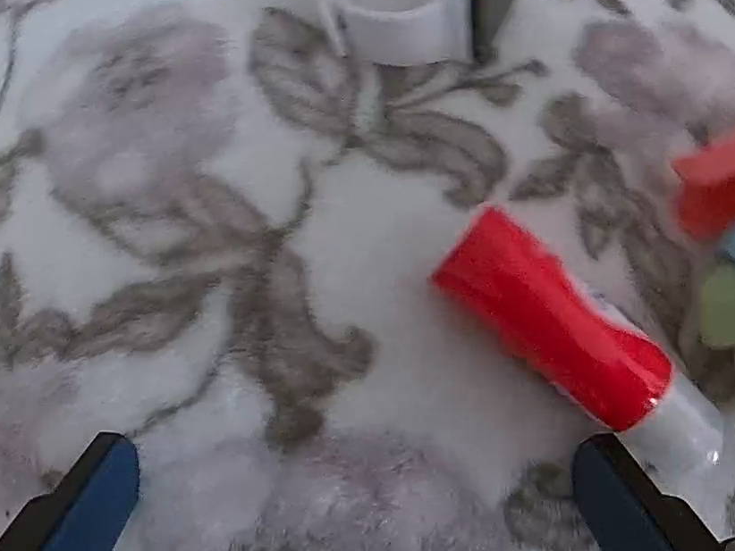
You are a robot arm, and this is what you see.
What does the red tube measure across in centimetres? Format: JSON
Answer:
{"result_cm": 1.8}
